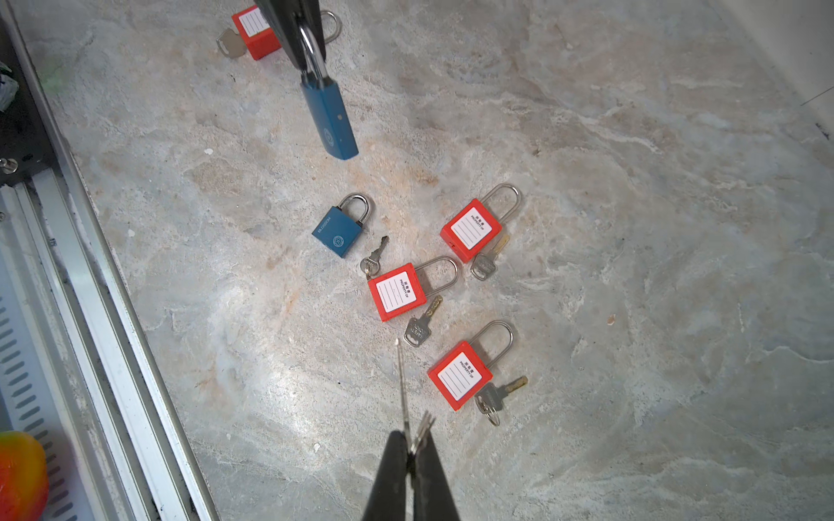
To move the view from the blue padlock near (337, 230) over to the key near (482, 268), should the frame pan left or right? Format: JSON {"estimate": "right"}
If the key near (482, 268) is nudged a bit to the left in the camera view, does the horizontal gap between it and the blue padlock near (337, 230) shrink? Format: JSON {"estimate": "yes"}
